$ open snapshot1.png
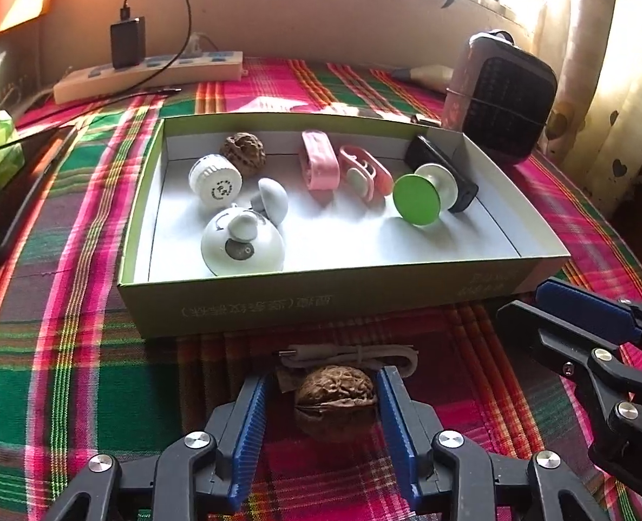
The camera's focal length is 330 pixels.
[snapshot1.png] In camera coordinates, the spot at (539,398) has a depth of 13.7 centimetres.
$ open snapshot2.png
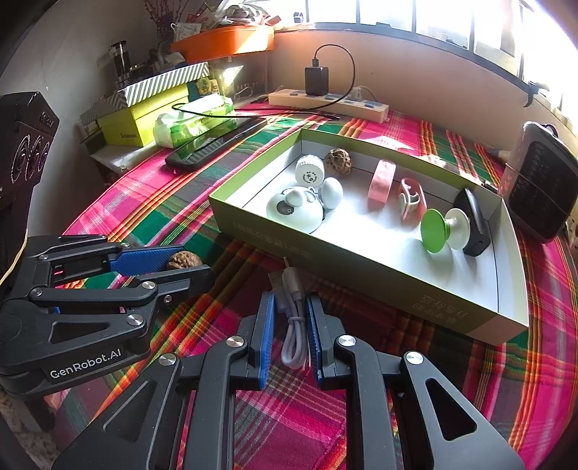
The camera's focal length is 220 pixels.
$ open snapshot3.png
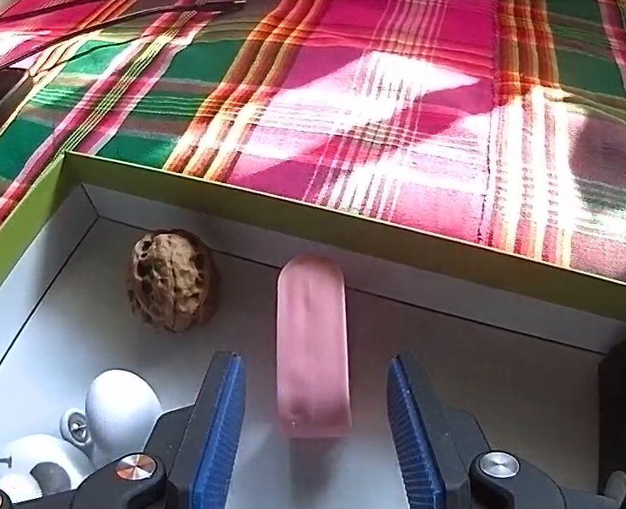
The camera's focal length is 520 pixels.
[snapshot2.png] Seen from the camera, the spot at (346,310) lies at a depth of 12.9 centimetres.
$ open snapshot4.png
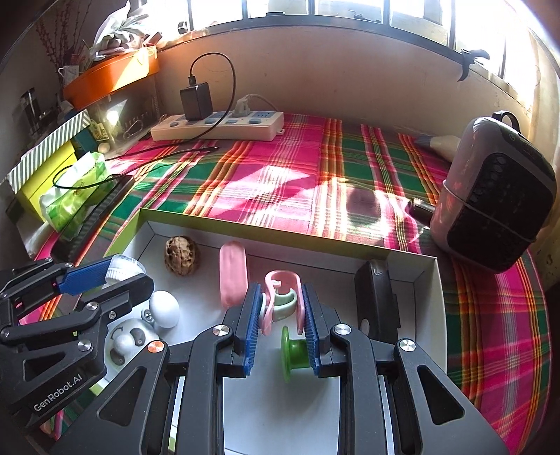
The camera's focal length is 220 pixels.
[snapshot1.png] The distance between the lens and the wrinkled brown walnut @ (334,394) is 10.5 centimetres.
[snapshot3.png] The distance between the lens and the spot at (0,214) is 19.9 centimetres.
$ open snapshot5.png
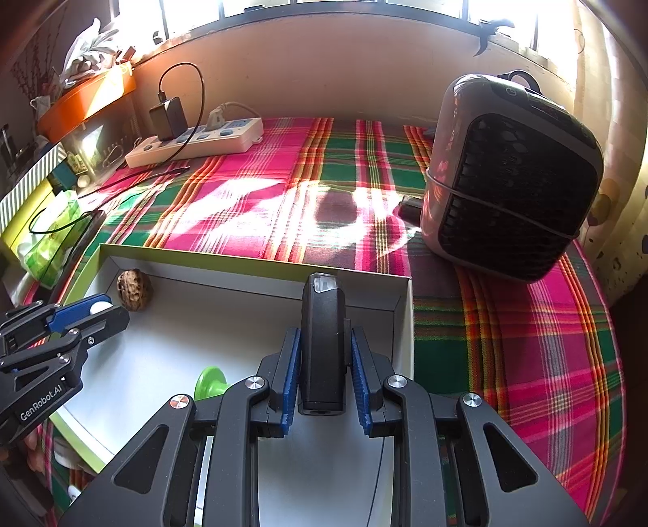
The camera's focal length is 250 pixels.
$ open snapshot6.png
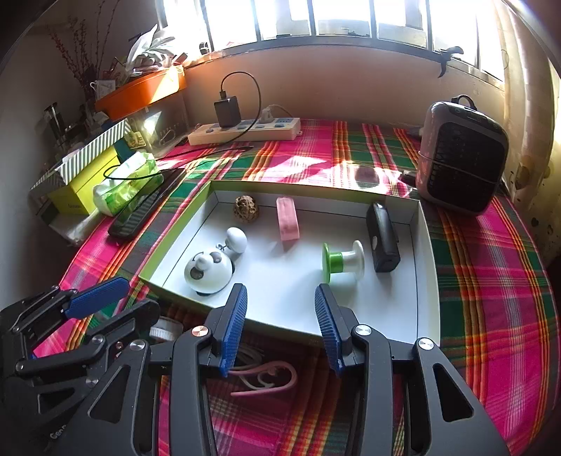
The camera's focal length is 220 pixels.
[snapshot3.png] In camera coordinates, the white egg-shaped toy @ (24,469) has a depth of 11.2 centimetres.
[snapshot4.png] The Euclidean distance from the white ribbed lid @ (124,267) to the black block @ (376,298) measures 15.5 centimetres.
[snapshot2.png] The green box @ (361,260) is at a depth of 11.1 centimetres.
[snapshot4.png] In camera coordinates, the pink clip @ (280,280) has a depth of 12.8 centimetres.
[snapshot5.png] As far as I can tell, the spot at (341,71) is 30.4 centimetres from the camera.
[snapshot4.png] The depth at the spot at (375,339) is 10.1 centimetres.
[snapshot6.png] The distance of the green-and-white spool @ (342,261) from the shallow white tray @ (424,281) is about 7.5 centimetres.
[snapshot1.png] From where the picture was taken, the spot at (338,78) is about 42.7 centimetres away.
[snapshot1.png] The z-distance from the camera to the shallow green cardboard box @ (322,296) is 12.8 centimetres.
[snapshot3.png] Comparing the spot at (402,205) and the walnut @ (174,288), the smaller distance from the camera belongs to the walnut @ (174,288).
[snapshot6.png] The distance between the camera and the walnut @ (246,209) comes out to 21.9 centimetres.
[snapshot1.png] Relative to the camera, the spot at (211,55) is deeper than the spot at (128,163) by 14.7 centimetres.
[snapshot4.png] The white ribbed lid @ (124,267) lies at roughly 11.0 centimetres from the camera.
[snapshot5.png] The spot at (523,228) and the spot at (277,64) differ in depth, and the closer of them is the spot at (523,228).
